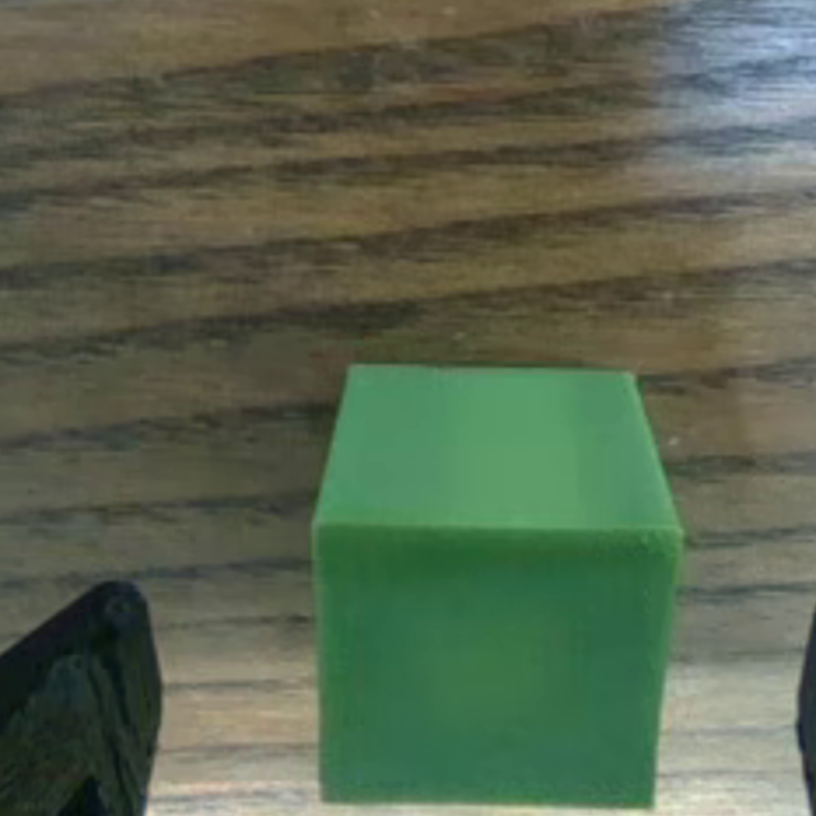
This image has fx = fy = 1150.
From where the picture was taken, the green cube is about 8.1 cm away.
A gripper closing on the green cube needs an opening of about 2.5 cm.
